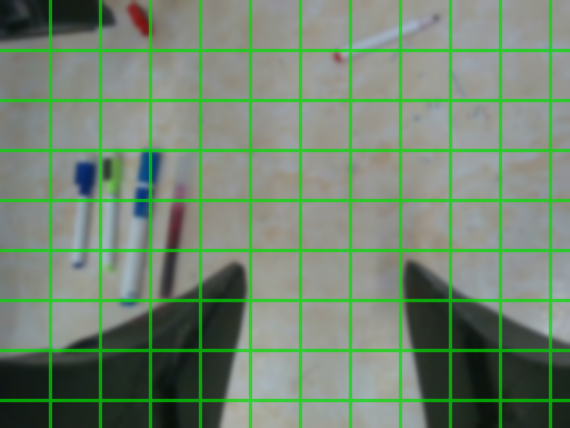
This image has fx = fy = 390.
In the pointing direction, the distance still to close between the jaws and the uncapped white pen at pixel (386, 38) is 9.0 in.
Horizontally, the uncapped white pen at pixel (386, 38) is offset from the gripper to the right.
